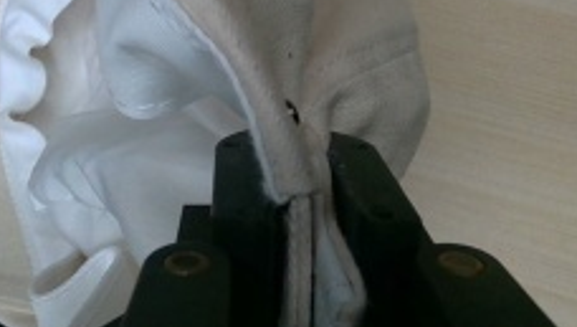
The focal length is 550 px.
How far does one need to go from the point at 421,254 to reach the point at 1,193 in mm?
235

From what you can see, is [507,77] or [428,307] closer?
[428,307]

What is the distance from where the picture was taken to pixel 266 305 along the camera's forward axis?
8.1 cm

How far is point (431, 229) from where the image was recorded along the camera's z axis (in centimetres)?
25.3

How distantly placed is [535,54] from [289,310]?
19.9 cm

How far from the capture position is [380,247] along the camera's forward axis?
0.254ft

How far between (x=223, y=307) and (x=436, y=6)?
7.95 inches

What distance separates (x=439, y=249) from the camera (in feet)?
0.256

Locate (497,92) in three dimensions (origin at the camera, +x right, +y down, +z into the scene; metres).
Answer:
(0.088, -0.030, 0.240)

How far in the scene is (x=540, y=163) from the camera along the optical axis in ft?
0.806

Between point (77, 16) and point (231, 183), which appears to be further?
point (77, 16)

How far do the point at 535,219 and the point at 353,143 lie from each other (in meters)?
0.178

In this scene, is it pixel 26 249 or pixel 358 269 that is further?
pixel 26 249

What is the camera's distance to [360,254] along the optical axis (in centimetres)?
7.9

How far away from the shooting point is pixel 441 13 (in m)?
0.235

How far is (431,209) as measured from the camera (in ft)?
0.825

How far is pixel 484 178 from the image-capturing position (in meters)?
0.248

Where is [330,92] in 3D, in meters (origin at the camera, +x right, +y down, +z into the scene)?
(0.008, -0.014, 0.109)

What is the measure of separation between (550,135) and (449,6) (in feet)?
0.230

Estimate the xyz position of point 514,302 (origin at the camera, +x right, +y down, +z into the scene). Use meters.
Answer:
(0.026, 0.016, 0.067)

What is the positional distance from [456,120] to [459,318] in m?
0.190
